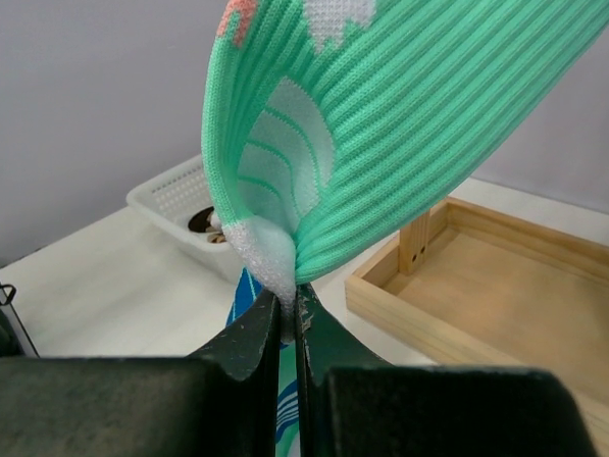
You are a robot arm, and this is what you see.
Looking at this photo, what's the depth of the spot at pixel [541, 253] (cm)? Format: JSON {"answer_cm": 53.0}
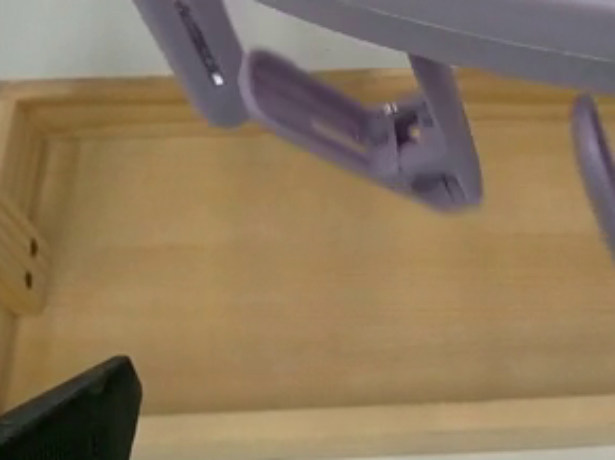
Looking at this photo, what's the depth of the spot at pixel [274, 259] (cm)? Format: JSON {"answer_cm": 53.0}
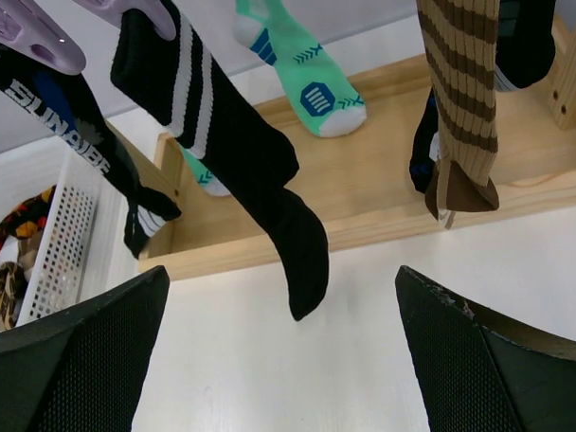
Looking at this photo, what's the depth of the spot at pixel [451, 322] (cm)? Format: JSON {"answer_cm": 10.1}
